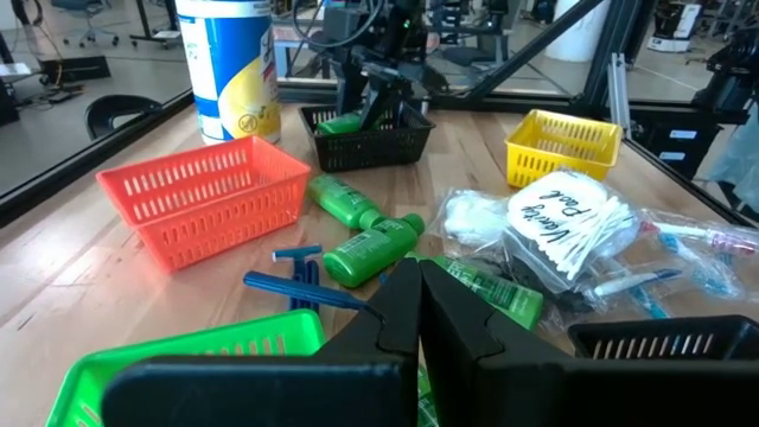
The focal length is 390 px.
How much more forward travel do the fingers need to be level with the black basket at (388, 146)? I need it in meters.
0.379 meters or so.
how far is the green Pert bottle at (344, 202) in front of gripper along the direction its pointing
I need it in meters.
Approximately 0.262 meters.
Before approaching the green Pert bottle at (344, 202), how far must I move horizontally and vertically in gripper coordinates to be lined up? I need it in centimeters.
Move the gripper 4.8 centimeters left and 6.0 centimeters down.
